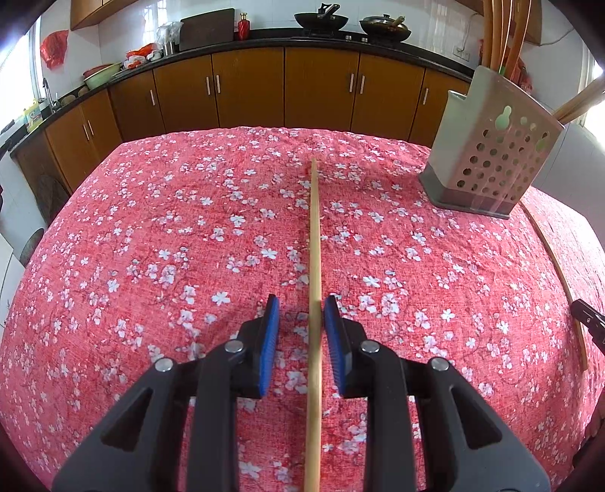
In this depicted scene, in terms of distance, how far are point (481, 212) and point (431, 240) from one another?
10.0 cm

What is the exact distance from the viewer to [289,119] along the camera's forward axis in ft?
3.854

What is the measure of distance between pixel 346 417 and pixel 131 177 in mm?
312

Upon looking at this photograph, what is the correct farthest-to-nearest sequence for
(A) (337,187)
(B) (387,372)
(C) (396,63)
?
(C) (396,63) → (A) (337,187) → (B) (387,372)

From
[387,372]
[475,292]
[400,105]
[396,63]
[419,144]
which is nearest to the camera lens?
[387,372]

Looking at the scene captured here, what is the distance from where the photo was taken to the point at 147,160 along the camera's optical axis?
24.0cm

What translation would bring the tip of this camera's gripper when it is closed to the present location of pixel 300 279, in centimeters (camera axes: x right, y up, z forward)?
(-0.1, 1.5, 1.4)

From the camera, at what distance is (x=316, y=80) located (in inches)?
38.91

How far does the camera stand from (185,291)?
0.134 m

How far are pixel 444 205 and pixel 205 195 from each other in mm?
229

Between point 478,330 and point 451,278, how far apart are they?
0.151 feet

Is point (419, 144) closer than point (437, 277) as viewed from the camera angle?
No

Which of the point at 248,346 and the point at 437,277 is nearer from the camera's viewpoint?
the point at 248,346

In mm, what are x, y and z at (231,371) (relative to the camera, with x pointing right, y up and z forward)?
(-23, -41, 66)

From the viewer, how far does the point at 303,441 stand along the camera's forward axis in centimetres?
8.5

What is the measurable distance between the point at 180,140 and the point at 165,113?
1.231m

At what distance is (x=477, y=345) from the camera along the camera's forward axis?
11.3 centimetres

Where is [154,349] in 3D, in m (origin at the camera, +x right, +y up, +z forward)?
(-0.088, -0.060, 0.108)

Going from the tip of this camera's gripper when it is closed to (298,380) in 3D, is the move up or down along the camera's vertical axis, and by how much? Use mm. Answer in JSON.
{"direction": "down", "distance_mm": 34}

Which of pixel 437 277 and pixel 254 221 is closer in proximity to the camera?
pixel 437 277

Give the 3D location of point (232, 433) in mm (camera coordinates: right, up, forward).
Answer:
(-18, -48, 44)

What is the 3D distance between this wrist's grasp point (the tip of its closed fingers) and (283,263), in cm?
3.4

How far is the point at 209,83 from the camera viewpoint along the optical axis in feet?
3.155

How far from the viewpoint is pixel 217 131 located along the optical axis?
28.4cm

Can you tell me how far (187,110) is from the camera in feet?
3.521

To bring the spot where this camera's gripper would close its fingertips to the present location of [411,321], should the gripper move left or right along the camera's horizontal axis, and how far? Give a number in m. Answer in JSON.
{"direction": "right", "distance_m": 0.068}

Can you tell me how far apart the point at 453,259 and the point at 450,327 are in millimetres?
61
